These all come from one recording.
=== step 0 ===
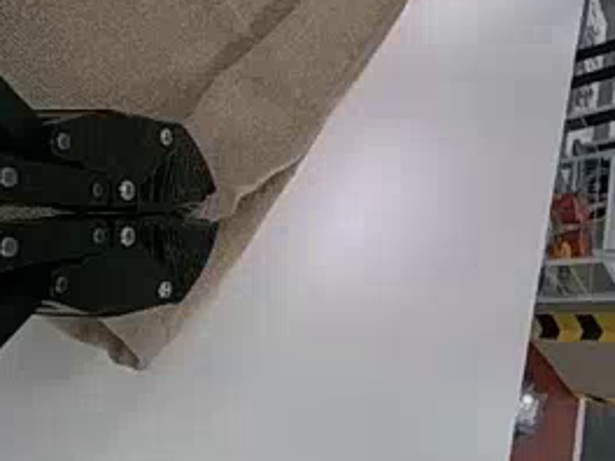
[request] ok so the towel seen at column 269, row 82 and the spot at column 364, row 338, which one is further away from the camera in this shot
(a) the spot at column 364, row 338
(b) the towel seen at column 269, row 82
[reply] a
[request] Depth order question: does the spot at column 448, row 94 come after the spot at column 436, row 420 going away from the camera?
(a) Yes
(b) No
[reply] a
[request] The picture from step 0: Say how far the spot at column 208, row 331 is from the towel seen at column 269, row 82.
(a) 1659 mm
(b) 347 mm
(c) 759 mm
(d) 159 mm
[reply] d
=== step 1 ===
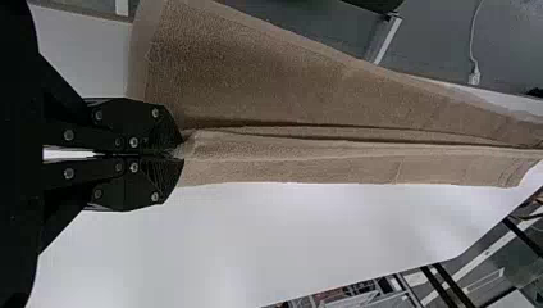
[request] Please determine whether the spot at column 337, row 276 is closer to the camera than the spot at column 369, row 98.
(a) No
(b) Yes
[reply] a
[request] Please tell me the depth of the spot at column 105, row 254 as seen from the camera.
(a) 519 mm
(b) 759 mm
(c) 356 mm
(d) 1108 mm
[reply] c
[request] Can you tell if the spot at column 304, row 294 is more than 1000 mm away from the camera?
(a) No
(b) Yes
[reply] a
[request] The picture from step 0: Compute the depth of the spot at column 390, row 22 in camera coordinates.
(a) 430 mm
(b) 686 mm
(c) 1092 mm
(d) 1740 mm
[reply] a
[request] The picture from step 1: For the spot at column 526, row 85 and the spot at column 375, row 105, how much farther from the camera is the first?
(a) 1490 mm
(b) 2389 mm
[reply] a
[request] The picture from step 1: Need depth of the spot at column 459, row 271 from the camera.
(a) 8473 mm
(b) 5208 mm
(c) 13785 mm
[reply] b
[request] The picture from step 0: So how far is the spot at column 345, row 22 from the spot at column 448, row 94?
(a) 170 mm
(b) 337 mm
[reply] a
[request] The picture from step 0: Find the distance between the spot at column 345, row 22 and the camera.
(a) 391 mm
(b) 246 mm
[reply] a
